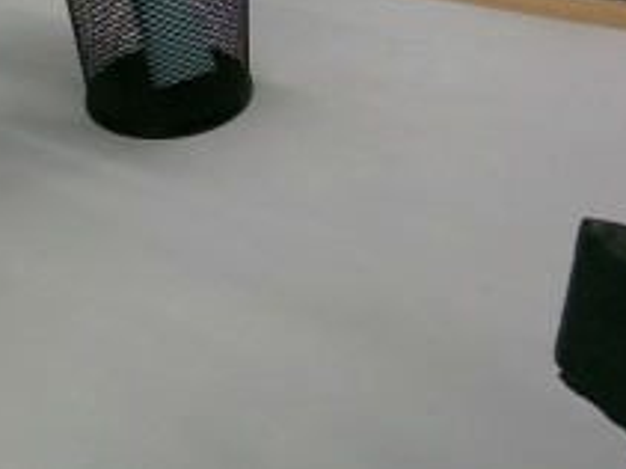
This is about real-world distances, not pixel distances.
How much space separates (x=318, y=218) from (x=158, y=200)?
6.3 cm

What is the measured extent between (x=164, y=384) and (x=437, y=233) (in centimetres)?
11.2

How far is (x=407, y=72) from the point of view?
1.089ft

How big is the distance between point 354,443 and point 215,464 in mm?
37

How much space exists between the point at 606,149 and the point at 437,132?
0.07 meters

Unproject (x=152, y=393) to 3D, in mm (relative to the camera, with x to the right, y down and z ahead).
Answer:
(-46, 46, 184)

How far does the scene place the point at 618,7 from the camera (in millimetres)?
435

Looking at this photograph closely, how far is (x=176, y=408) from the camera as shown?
18.1 cm

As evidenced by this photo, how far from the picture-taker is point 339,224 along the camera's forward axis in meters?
0.24

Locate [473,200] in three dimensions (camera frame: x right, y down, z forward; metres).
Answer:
(0.059, -0.013, 0.257)

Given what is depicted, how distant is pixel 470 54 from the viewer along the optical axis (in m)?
0.35

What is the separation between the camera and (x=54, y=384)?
183 mm

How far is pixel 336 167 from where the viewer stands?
0.27m

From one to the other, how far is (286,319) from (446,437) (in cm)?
5.7

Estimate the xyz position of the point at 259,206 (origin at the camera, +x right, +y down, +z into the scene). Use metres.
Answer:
(-0.021, -0.011, 0.249)

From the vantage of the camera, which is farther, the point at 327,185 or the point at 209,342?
the point at 327,185

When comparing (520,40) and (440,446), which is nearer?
(440,446)

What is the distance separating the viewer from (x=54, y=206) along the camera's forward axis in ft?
0.80

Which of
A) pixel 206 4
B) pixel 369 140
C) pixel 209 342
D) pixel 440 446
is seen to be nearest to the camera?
pixel 440 446

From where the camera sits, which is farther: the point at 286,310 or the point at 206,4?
the point at 206,4

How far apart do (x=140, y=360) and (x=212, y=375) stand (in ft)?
0.07

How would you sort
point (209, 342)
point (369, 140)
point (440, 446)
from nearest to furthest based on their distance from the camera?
point (440, 446)
point (209, 342)
point (369, 140)

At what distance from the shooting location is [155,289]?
8.42 inches
